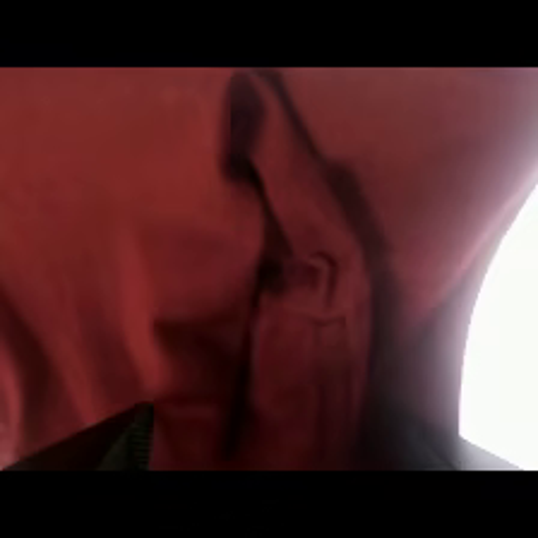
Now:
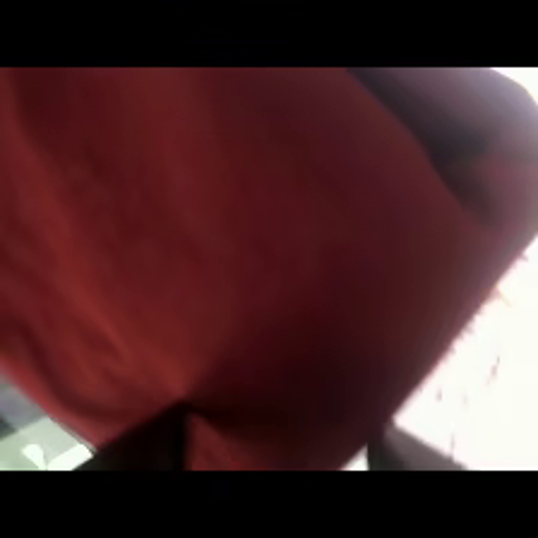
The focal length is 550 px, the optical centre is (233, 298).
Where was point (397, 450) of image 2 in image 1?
on the gripper
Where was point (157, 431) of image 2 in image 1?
on the gripper
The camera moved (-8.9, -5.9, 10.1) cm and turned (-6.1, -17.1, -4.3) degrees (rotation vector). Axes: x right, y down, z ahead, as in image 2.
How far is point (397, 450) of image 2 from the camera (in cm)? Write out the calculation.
Match in image 1: it moves with the camera, so can't triangulate
Estimated depth ≈ 12.7 cm
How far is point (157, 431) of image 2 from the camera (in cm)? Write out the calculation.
Match in image 1: it moves with the camera, so can't triangulate
Estimated depth ≈ 13.8 cm
